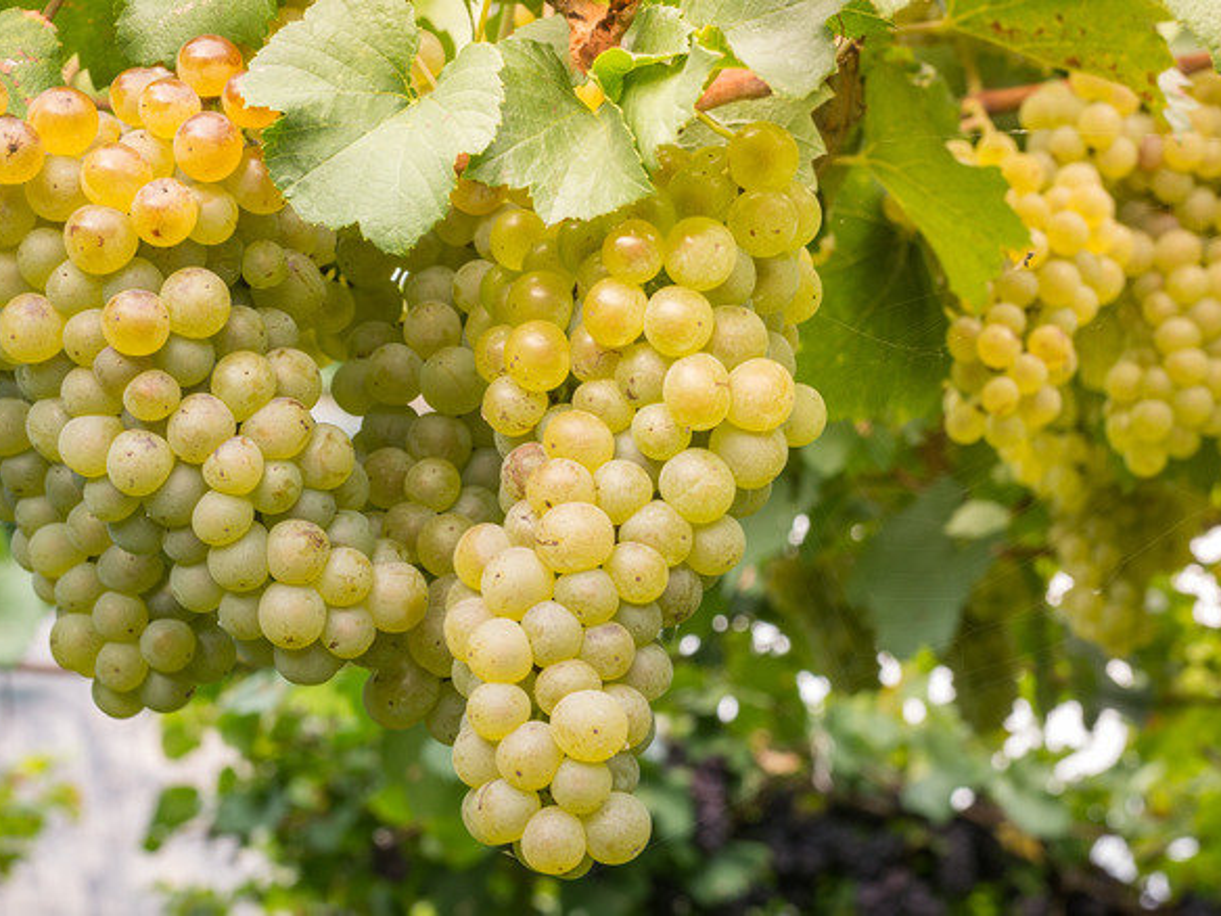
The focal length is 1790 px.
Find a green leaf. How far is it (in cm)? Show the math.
Pixel: (935, 174)
Edges: (872, 55), (992, 279)
Size in pixels = sqrt((992 - 872)^2 + (279 - 55)^2) = 254 px
Actual size ≈ 6.0 cm
Depth = focal length * actual size / size in pixels = 1790 * 6.0 / 254 = 42.3 cm
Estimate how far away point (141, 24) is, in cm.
36.0
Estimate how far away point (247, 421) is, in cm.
33.6
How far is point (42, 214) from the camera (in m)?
0.340
